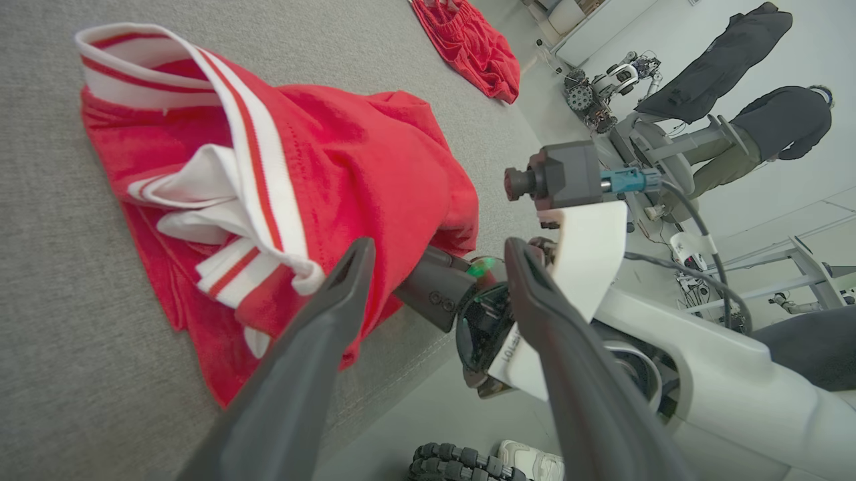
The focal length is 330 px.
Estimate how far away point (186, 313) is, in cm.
12.6
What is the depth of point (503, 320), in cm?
12.5
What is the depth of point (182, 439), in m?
0.12
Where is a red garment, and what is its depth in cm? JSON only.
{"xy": [263, 172], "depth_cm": 10.8}
